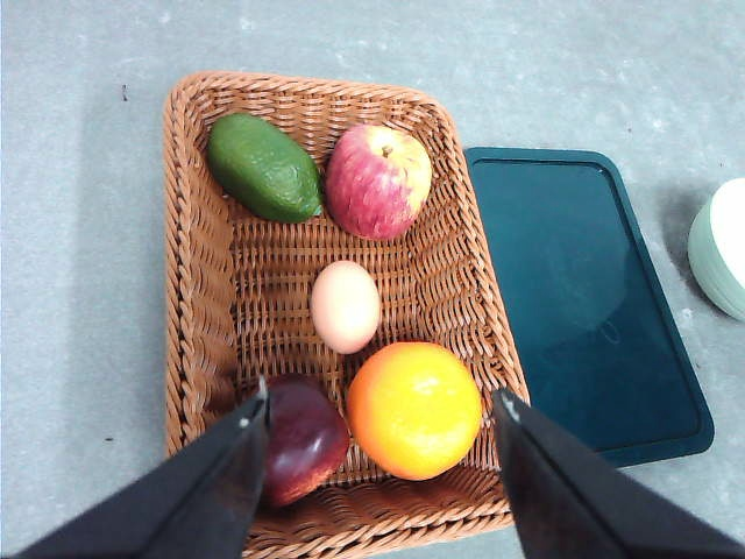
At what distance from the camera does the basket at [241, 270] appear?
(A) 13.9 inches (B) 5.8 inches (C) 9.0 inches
A
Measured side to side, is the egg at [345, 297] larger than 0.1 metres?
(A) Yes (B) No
B
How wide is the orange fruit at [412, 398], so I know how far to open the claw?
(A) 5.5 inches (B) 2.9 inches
B
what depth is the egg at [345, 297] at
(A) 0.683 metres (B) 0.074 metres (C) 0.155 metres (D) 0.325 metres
D
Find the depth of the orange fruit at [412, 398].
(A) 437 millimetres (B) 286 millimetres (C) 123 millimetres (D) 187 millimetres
B
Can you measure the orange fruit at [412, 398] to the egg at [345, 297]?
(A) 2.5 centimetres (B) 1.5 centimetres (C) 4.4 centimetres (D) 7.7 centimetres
D
